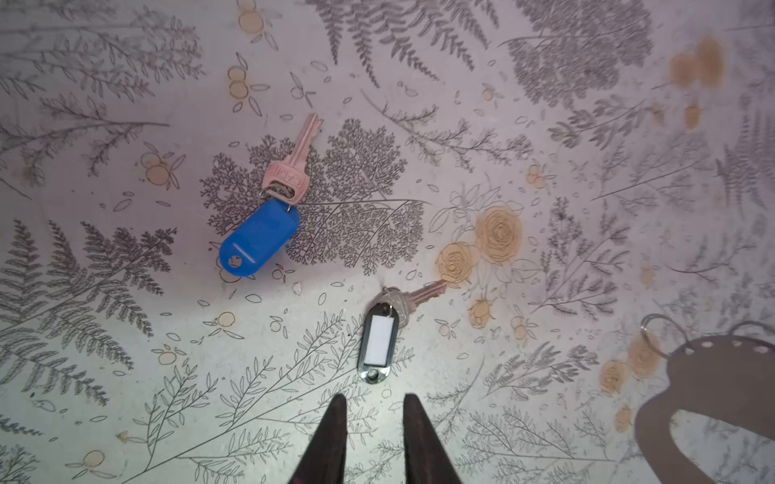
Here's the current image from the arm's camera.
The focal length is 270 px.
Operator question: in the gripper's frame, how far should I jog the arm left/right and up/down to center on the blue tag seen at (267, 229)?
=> 2.3 in left, 1.3 in up
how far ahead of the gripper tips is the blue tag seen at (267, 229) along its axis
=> Approx. 3.0 in
